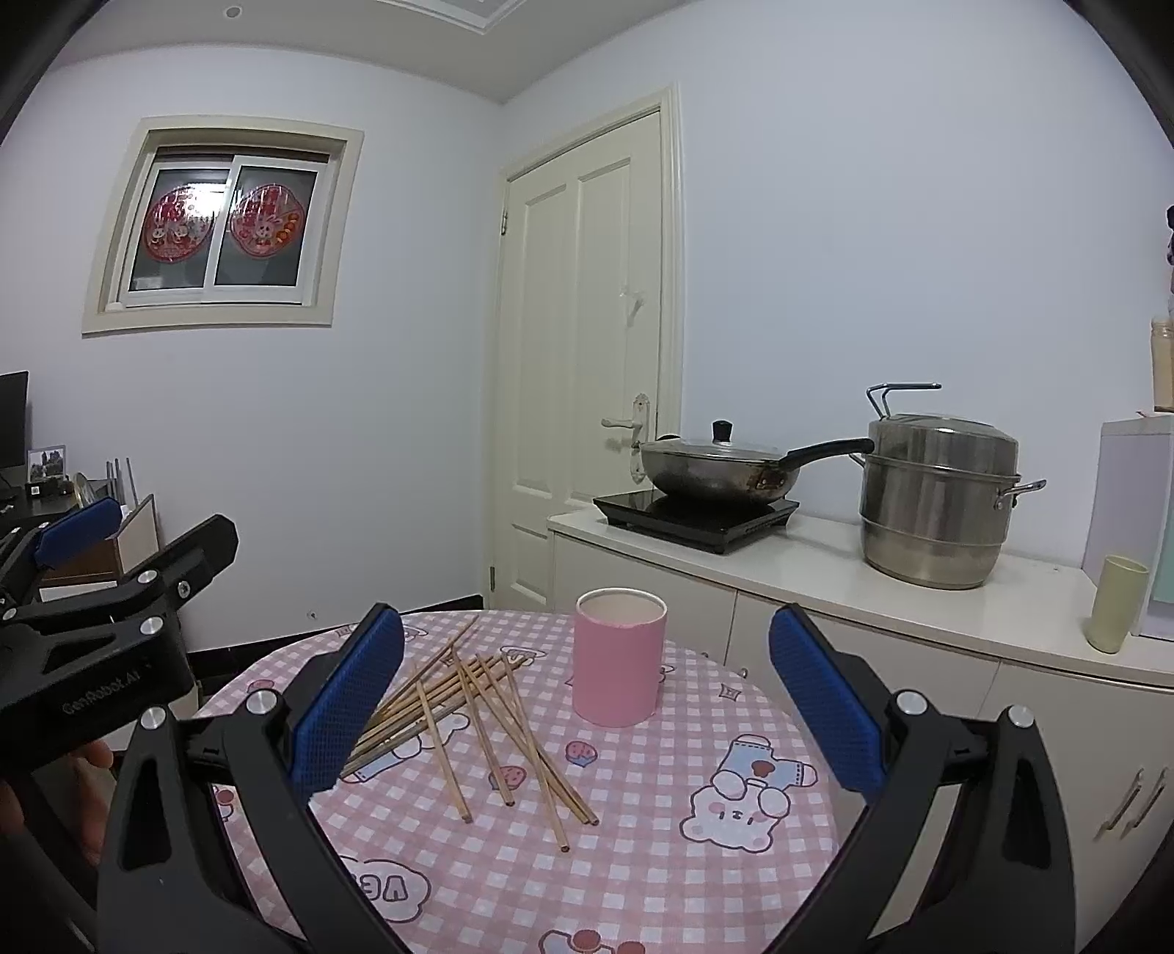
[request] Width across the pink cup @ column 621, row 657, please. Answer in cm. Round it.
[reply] 8
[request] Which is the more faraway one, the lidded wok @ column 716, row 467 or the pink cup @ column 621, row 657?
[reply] lidded wok
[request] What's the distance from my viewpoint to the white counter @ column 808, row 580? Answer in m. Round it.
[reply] 0.55
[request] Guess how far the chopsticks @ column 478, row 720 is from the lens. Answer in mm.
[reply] 351
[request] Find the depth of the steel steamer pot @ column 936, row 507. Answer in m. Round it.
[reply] 0.48
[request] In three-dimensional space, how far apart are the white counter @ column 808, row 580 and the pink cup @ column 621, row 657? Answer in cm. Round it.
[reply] 34
